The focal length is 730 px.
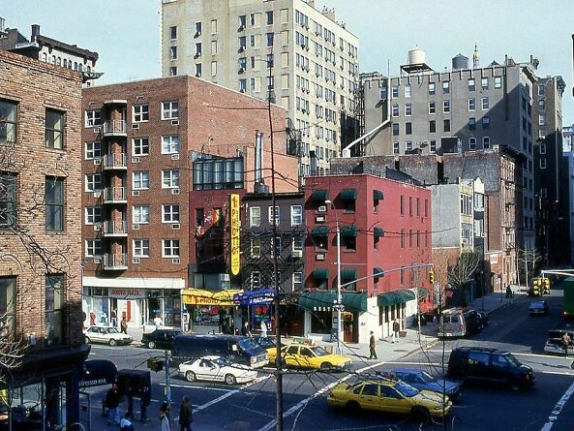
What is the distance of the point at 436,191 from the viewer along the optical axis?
2747 inches

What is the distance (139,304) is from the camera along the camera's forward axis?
56874 mm

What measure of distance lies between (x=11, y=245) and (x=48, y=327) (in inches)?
116

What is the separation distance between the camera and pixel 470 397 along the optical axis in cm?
3182

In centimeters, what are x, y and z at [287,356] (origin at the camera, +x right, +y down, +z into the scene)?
(4, 585, 3029)

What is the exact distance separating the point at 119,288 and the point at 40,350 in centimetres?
3612

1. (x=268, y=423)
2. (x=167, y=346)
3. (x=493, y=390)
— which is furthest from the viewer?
(x=167, y=346)

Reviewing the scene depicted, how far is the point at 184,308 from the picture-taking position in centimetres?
5409

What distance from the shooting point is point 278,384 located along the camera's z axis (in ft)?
38.4

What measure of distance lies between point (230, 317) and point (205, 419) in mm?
24415

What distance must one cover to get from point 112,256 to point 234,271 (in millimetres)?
12031

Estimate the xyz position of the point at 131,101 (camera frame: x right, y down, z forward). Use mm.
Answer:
(-12111, -8878, 56578)

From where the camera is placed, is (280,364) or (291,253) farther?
(291,253)

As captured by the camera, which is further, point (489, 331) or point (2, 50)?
point (489, 331)

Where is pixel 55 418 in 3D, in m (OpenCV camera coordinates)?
(-7.24, 6.37, 22.74)

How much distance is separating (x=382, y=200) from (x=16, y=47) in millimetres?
31947

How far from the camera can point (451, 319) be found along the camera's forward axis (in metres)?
50.0

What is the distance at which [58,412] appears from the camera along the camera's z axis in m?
22.8

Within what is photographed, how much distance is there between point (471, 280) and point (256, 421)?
46.8 metres

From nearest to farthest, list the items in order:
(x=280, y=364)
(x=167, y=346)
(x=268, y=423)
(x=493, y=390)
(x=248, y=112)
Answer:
(x=280, y=364) → (x=268, y=423) → (x=493, y=390) → (x=167, y=346) → (x=248, y=112)

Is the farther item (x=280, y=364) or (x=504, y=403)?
(x=504, y=403)

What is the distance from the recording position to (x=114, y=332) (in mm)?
47906

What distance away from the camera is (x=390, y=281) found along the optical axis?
53.9 meters
